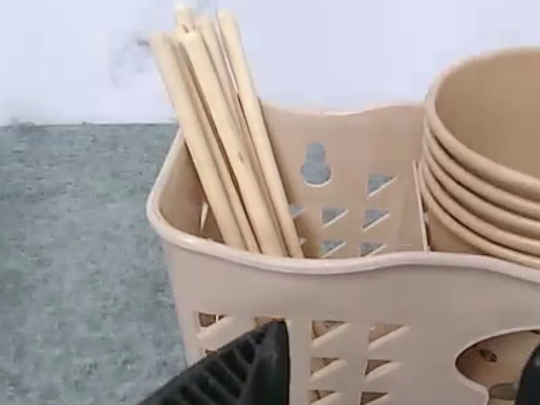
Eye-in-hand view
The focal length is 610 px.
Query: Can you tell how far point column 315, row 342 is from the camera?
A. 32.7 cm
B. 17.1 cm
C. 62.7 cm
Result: B.
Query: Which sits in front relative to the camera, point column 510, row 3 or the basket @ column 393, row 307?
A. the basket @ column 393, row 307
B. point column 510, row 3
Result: A.
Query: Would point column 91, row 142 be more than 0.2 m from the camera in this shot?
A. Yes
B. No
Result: A.
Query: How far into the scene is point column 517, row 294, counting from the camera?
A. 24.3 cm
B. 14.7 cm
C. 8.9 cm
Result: B.
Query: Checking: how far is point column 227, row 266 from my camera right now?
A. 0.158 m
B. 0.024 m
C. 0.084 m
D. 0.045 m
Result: A.
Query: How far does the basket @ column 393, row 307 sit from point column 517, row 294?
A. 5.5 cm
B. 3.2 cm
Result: B.
